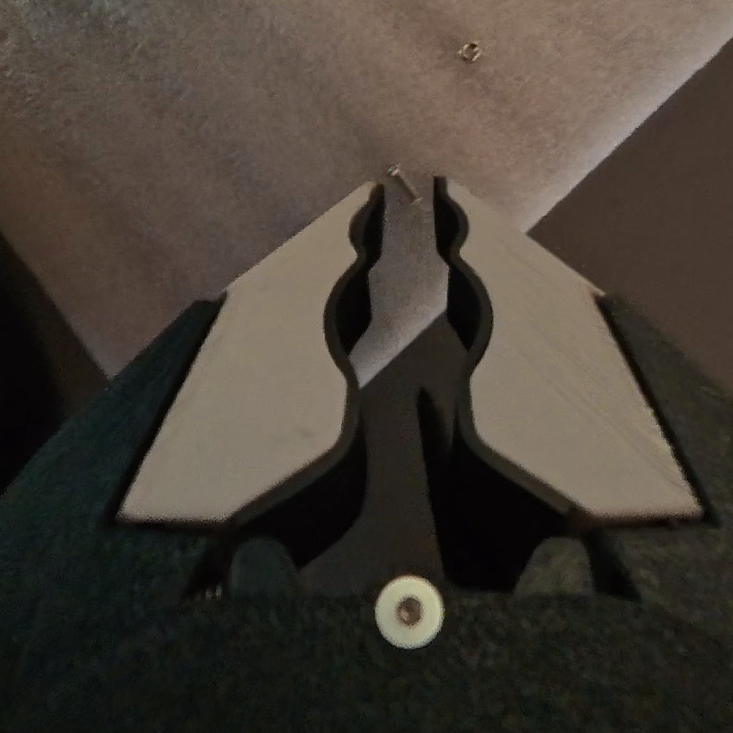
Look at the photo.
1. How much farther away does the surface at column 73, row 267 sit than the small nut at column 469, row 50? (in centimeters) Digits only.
3.8
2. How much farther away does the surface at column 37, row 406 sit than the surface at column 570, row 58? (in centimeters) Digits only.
5.3
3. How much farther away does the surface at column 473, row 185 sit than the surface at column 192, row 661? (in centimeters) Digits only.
9.1
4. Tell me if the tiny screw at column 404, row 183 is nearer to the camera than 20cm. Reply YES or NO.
YES
